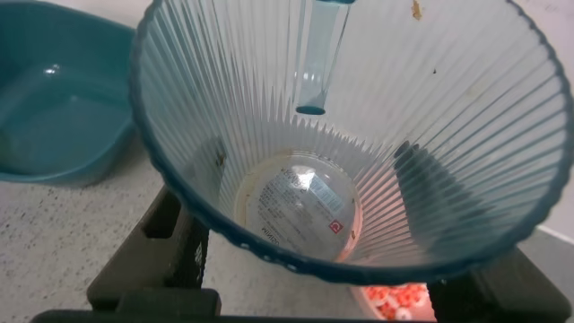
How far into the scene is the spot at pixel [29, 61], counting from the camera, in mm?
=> Somewhere near 345 mm.
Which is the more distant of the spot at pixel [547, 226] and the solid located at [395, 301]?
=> The spot at pixel [547, 226] sits farther back.
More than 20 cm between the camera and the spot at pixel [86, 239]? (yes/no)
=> Yes.
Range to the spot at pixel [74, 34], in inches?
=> It's 13.2 in away.
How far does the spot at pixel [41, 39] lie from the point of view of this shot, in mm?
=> I'd estimate 335 mm.
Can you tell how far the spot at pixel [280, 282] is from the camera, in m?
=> Looks like 0.308 m.
